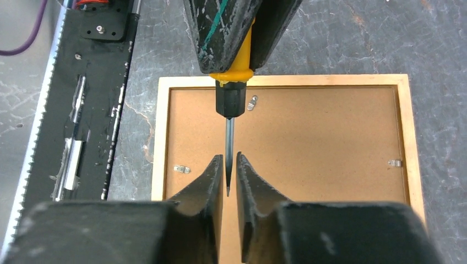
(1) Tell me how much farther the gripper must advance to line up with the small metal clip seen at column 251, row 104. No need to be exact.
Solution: Something like 15 cm.
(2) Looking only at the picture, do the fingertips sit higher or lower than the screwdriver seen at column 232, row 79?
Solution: In the picture, the fingertips appear lower than the screwdriver seen at column 232, row 79.
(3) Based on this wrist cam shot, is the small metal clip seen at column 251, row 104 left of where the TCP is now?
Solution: No.
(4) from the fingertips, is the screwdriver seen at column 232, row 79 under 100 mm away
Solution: Yes.
